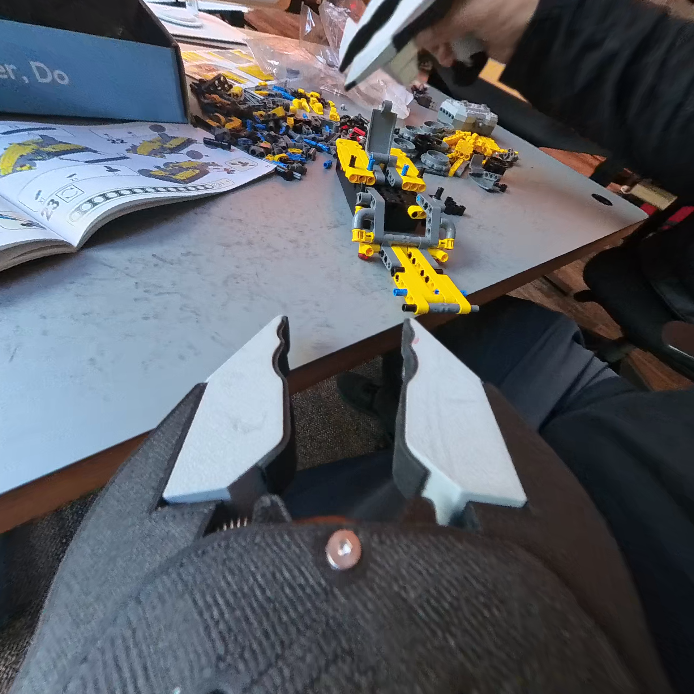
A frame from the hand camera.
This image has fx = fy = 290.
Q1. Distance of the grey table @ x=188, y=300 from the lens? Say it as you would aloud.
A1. Seventeen centimetres

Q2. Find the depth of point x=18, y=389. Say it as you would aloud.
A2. Twelve centimetres

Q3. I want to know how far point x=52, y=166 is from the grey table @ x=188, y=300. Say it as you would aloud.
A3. Thirteen centimetres

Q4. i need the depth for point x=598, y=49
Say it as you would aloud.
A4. Twenty-seven centimetres

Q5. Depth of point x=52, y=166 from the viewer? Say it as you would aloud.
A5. Eighteen centimetres

